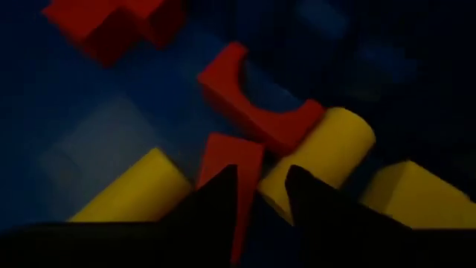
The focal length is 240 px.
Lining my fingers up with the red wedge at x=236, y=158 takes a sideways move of 1.2 cm to the left.
